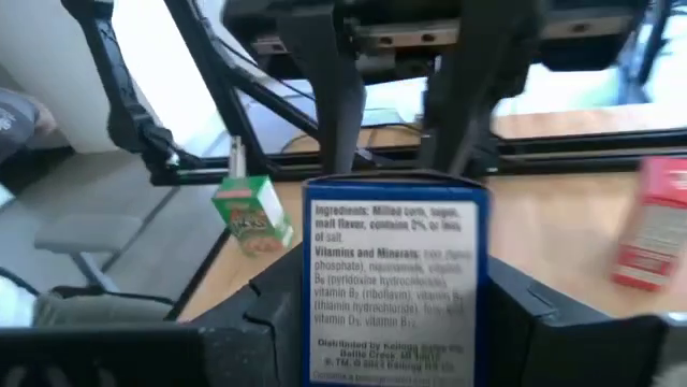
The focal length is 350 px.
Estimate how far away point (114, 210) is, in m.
2.24
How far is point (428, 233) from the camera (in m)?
0.08
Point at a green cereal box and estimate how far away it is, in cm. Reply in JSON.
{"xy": [247, 202], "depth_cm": 45.5}
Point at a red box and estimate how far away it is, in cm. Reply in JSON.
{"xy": [655, 235], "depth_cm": 31.9}
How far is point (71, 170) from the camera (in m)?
2.88
